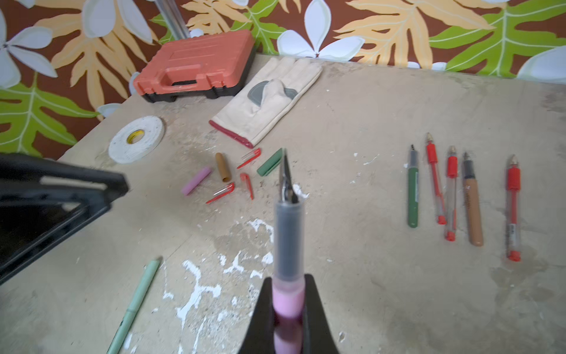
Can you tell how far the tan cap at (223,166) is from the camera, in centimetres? 33.8 centimetres
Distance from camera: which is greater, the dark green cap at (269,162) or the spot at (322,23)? The spot at (322,23)
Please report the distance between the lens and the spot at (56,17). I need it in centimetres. 43.4 centimetres
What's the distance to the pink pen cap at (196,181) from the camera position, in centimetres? 33.9 centimetres
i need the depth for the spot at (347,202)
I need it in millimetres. 278 millimetres
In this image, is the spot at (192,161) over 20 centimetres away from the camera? Yes
